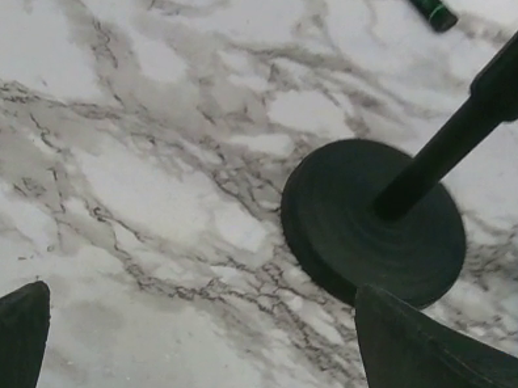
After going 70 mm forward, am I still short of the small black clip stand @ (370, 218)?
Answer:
yes
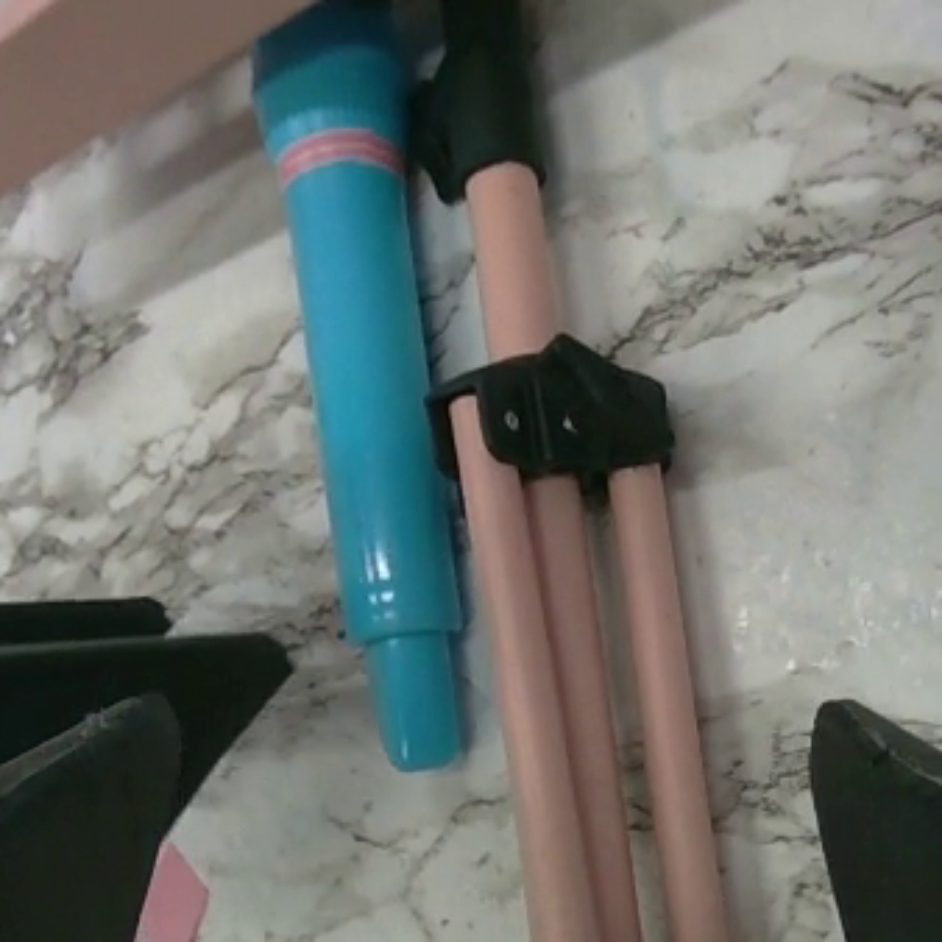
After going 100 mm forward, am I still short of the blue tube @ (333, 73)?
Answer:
yes
